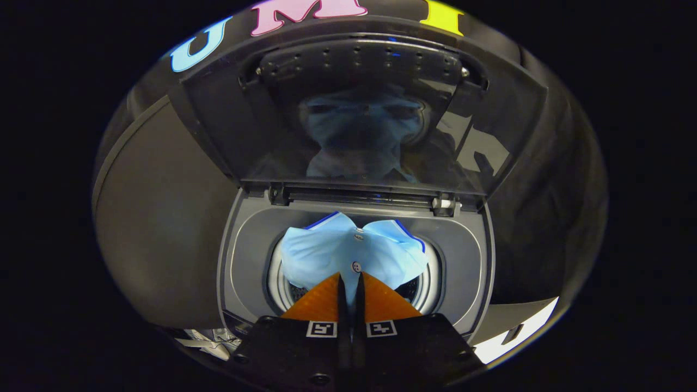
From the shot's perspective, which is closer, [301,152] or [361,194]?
[301,152]

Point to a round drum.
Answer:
(275, 283)

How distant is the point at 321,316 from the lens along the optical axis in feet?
0.249

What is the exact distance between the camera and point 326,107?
134 mm

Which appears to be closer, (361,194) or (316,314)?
(316,314)

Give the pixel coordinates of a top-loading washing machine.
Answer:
(465, 265)

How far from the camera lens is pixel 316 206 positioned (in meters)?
0.230

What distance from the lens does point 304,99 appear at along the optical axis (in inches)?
4.97

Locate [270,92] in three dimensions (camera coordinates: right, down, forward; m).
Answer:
(-0.076, -0.111, 0.118)

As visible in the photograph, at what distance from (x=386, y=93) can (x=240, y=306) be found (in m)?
0.311

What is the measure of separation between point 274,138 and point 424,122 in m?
0.154

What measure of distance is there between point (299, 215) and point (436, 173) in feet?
0.632

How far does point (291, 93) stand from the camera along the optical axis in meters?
0.120

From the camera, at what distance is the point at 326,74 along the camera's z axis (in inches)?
4.09

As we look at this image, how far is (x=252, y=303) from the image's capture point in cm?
16.1

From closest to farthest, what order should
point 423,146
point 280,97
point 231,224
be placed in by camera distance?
point 280,97 < point 423,146 < point 231,224

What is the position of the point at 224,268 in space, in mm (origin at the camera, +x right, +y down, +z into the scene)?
(-180, 112, 174)

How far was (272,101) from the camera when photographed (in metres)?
0.127

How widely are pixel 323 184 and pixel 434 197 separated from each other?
15.2cm
